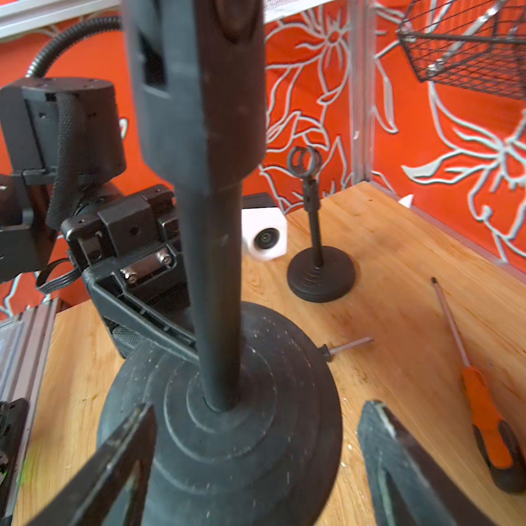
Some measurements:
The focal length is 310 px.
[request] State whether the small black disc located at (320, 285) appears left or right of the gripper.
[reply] right
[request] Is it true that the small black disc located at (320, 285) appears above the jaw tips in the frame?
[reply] yes
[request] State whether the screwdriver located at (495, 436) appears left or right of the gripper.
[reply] right
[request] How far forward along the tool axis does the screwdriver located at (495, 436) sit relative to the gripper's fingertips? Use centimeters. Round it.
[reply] 12
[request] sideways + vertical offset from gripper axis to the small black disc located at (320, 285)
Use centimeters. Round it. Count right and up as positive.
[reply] [9, -19]
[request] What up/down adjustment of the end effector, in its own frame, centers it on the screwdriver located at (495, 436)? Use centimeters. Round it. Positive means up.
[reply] -19
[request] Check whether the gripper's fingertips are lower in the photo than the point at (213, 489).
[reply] no
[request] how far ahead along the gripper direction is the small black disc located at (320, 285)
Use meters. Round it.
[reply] 0.36
